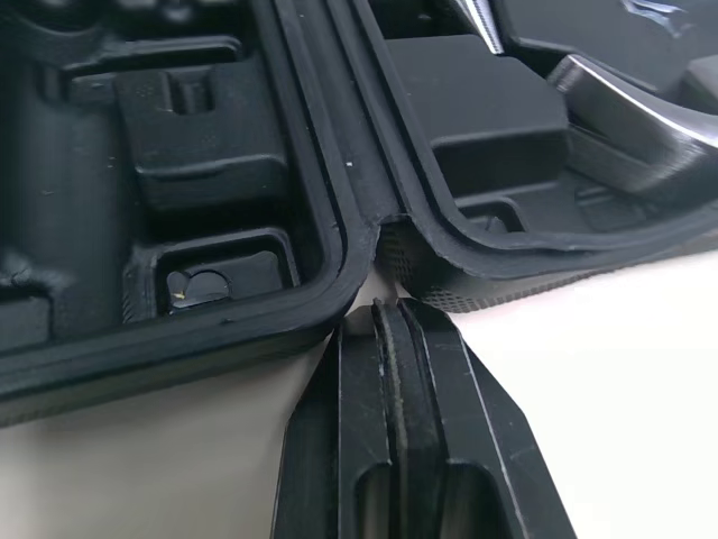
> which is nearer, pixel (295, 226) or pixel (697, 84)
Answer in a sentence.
Pixel (295, 226) is closer.
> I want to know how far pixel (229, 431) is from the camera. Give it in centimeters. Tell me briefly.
Somewhere near 8.5 cm.
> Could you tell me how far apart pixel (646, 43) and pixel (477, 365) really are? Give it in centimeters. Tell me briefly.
10.3 cm
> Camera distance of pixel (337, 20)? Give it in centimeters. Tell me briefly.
Roughly 9.8 cm from the viewpoint.
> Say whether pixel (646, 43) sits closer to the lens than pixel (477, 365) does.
No
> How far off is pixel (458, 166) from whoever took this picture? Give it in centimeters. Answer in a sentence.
The depth is 9.6 cm.
